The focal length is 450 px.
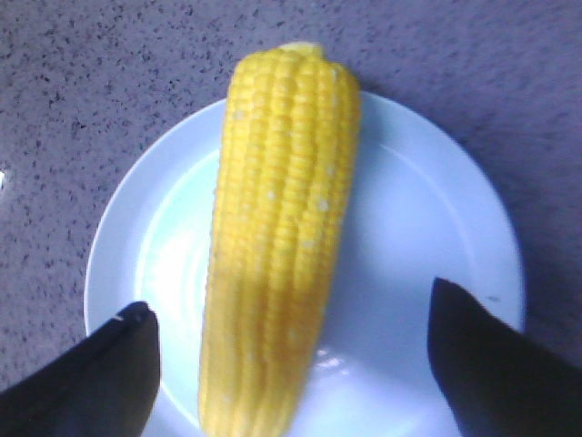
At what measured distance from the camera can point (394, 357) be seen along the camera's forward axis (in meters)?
0.195

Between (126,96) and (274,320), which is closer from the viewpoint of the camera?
(274,320)

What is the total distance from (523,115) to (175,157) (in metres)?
0.155

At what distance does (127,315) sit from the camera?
4.08 inches

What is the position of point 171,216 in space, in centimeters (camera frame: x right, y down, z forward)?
(-5.5, 0.4, 21.2)

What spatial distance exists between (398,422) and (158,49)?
206 millimetres

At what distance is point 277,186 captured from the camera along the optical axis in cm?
15.0

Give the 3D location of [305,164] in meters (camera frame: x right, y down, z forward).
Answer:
(0.006, -0.015, 0.150)

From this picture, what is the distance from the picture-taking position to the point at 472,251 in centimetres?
18.6

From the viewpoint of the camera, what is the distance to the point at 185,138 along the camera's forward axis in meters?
0.202

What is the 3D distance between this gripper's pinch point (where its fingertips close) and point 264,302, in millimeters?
40

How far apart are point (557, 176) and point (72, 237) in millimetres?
227

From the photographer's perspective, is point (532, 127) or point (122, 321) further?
point (532, 127)

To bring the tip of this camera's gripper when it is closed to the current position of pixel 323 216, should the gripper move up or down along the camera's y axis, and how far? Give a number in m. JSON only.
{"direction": "up", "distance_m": 0.029}

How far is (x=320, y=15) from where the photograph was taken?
0.211 metres

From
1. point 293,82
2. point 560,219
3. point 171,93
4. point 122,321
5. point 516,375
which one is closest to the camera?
point 516,375

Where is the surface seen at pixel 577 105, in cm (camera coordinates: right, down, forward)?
(12.4, -4.4, 19.3)

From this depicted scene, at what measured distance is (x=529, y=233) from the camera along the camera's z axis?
0.633ft

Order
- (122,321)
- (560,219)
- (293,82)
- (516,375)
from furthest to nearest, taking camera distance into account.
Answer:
1. (560,219)
2. (293,82)
3. (122,321)
4. (516,375)

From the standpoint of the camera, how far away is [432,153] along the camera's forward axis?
18.5 cm

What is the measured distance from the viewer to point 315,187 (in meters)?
0.153

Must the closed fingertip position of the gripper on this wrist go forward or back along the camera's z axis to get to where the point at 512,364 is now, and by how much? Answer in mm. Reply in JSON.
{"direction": "back", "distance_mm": 37}

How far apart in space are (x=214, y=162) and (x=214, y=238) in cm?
5.5

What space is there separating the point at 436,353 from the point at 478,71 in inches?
5.46

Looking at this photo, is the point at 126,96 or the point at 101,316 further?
the point at 126,96

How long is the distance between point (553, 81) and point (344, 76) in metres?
0.105

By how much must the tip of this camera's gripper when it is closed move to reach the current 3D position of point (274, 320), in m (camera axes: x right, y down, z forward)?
(-0.008, 0.007, 0.040)
